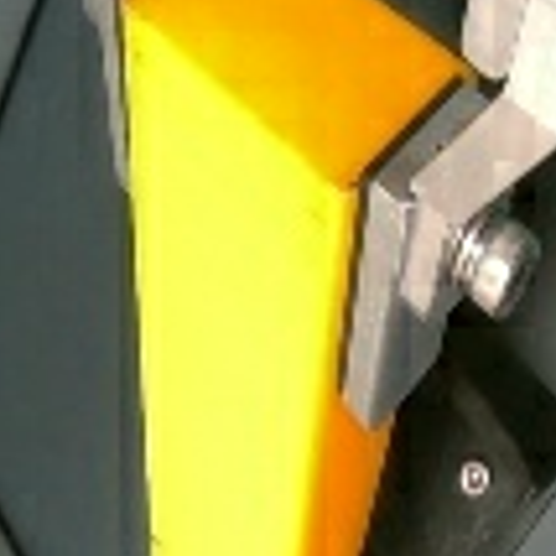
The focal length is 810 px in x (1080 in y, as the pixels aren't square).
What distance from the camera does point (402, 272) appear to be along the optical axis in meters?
0.118

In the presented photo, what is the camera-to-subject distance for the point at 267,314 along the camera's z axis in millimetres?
142

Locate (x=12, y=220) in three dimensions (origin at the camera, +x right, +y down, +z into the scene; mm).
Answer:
(-138, -22, 419)

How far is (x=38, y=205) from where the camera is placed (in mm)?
409

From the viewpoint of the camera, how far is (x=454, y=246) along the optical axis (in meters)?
0.112

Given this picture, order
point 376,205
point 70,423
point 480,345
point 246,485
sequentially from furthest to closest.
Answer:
point 70,423 → point 480,345 → point 246,485 → point 376,205

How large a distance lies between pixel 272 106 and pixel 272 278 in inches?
0.86

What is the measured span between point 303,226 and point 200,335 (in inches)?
1.76

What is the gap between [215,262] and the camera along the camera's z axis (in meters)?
0.147

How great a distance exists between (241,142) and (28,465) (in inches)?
12.89

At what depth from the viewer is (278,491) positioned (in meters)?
0.165

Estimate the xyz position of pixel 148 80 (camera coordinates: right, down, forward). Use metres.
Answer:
(-0.022, -0.025, 0.142)

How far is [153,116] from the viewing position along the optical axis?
144 millimetres

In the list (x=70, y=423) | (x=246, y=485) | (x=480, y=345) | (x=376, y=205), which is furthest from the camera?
(x=70, y=423)

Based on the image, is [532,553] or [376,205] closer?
[376,205]

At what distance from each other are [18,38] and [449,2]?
0.214 meters

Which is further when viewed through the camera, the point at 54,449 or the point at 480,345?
the point at 54,449

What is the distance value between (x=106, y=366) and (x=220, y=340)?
0.794 feet

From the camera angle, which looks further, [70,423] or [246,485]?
[70,423]

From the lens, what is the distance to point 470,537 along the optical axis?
0.288 meters

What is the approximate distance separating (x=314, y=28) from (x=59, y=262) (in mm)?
290

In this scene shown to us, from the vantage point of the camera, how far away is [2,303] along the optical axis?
0.424 meters

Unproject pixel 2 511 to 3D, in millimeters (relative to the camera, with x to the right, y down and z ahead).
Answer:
(-151, 96, 427)
